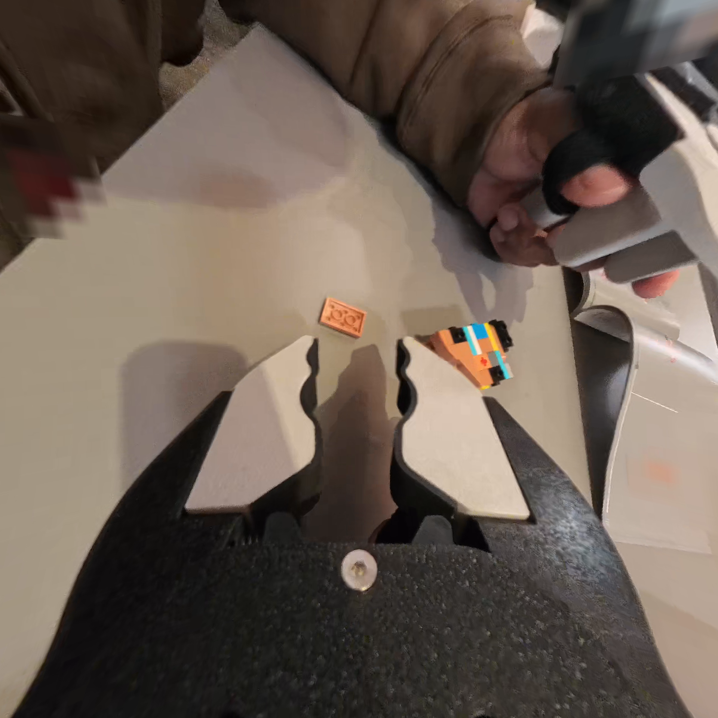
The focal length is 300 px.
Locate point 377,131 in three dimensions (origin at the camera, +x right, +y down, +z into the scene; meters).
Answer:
(0.015, -0.178, 0.236)

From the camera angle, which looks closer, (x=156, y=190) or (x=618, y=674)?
(x=618, y=674)

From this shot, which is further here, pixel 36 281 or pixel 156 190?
pixel 156 190

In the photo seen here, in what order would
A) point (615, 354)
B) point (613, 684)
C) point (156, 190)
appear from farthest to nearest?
point (615, 354) > point (156, 190) > point (613, 684)

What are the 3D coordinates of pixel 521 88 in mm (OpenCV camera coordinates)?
(93, -155, 172)

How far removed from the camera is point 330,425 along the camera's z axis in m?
0.150

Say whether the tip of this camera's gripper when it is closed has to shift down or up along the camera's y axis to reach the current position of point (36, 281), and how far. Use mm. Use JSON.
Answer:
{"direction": "up", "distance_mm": 23}

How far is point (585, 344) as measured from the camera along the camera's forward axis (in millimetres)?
257

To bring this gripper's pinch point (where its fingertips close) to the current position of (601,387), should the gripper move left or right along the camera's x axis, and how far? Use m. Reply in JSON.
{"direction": "right", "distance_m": 0.199}

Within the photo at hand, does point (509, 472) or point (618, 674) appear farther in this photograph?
point (509, 472)

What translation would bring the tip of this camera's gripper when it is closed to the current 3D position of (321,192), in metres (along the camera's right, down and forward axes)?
(-0.024, -0.099, 0.050)

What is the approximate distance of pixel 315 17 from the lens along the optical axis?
203 millimetres

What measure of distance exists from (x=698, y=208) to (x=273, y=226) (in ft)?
0.602

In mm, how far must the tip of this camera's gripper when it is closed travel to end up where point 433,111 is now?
176

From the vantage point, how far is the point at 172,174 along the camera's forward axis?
0.159 metres

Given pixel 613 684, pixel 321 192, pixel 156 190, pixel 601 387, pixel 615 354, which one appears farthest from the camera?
pixel 615 354

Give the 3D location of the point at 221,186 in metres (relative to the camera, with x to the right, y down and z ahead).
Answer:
(-0.077, -0.096, 0.168)

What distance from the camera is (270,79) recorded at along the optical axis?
0.209 meters

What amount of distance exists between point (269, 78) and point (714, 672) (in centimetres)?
50.0

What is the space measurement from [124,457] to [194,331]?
57mm

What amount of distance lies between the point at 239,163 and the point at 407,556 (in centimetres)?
21.0

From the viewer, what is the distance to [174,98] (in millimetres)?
204

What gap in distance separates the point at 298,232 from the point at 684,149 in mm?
168

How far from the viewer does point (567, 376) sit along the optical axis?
0.235 meters

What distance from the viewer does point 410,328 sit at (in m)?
0.189

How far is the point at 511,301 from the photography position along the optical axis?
236mm

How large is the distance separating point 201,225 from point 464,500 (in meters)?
0.171
